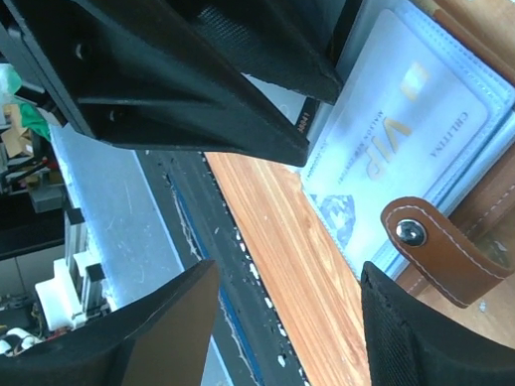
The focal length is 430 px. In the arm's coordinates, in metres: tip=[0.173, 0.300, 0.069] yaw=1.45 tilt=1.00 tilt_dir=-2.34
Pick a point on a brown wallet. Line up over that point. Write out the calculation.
Brown wallet: pixel (447, 247)
Going straight down, the gripper lands at: (364, 241)
Gap right in the image ≈ 0.045 m
Gap up in the image ≈ 0.017 m
Image right, in the arm's axes = (cos(yaw), sin(yaw)) = (cos(1.45), sin(1.45)) = (0.121, 0.993)
Image up, in the arm's axes = (-sin(yaw), cos(yaw)) = (-0.993, 0.121)
Move = gap right × image right + gap up × image up = 0.045 × (0.121, 0.993) + 0.017 × (-0.993, 0.121) = (-0.011, 0.047) m
Goal = tip + move = (0.173, 0.300) + (-0.011, 0.047) = (0.162, 0.347) m
Distance to move = √((-0.011)² + 0.047²) = 0.048 m
Lined up before moving (within 0.02 m)? 0.048 ≥ 0.02, so no
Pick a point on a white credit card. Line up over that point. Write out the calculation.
White credit card: pixel (410, 115)
Going straight down, the gripper lands at: (364, 241)
Gap right in the image ≈ 0.018 m
Gap up in the image ≈ 0.052 m
Image right, in the arm's axes = (cos(yaw), sin(yaw)) = (cos(1.45), sin(1.45)) = (0.121, 0.993)
Image up, in the arm's axes = (-sin(yaw), cos(yaw)) = (-0.993, 0.121)
Move = gap right × image right + gap up × image up = 0.018 × (0.121, 0.993) + 0.052 × (-0.993, 0.121) = (-0.049, 0.024) m
Goal = tip + move = (0.173, 0.300) + (-0.049, 0.024) = (0.124, 0.324) m
Distance to move = √((-0.049)² + 0.024²) = 0.055 m
Lined up before moving (within 0.02 m)? 0.055 ≥ 0.02, so no
